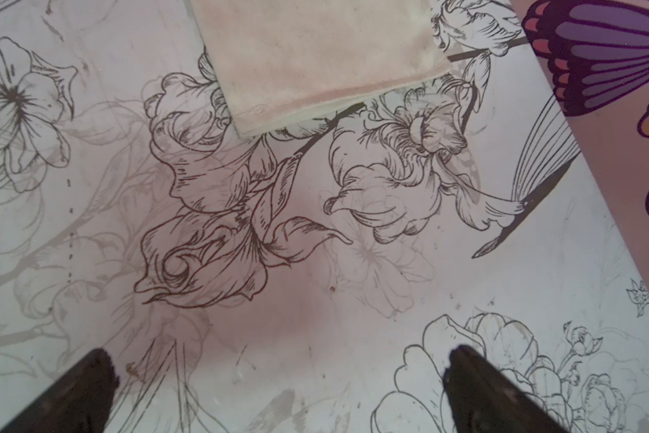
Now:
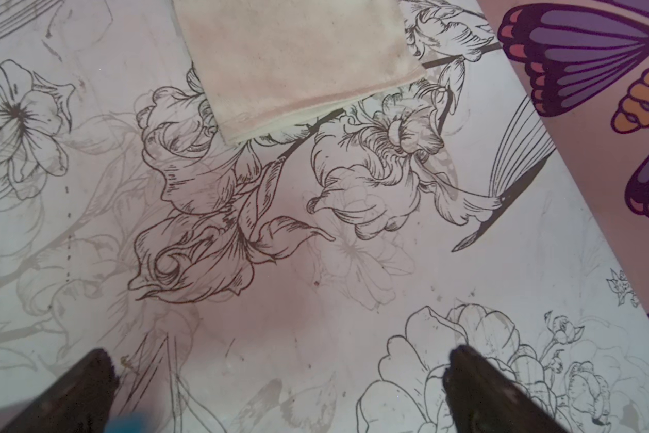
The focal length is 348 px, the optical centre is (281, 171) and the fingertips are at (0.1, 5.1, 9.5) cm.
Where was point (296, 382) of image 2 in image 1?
[309, 393]
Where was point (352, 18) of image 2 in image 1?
[376, 4]
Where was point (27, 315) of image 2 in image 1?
[26, 318]
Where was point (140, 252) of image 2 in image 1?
[147, 252]
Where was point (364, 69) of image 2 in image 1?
[388, 61]
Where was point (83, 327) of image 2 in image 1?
[86, 332]
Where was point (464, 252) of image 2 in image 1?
[484, 258]
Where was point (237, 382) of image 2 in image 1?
[248, 392]
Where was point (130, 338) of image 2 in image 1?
[136, 344]
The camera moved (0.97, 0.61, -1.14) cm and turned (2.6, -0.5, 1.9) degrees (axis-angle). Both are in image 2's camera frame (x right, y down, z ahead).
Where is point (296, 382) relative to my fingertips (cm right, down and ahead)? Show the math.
Match in image 1: (309, 393)
Lens distortion: small
Without the rotation = (309, 393) rotated by (-2.6, 0.5, -1.9) degrees = (321, 415)
Disparity in y = 415 - 382 = 33 px
Pixels from centre = 415 - 171 = 244 px
Depth = (focal length * move down - pixels from centre * move ahead) / disparity = (348 * 0.61 - 244 * (-1.14)) / 33 = (212.28 - (-278.16)) / 33 = 490.44 / 33 = 14.9 cm
Right of the camera ~ 0.6 cm
Down from the camera ~ 8.5 cm
Offset = (right, down, depth) - fingertips = (0.6, 8.5, 14.9) - (0.1, 5.1, 9.5) = (0.5, 3.4, 5.4) cm
Between the fingers? no
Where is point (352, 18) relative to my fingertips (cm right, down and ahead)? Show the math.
Match in image 1: (376, 4)
Lens distortion: small
Without the rotation = (376, 4) rotated by (-2.6, 0.5, -1.9) degrees = (372, 20)
Disparity in x = 372 - 352 = 20 px
Pixels from centre = 372 - 281 = 91 px
Depth = (focal length * move right - pixels from centre * move ahead) / disparity = (348 * 0.97 - 91 * (-1.14)) / 20 = (337.56 - (-103.74)) / 20 = 441.3 / 20 = 22.1 cm
Right of the camera ~ 4.5 cm
Down from the camera ~ -9.1 cm
Offset = (right, down, depth) - fingertips = (4.5, -9.1, 22.1) - (0.1, 5.1, 9.5) = (4.4, -14.2, 12.6) cm
Between the fingers? no
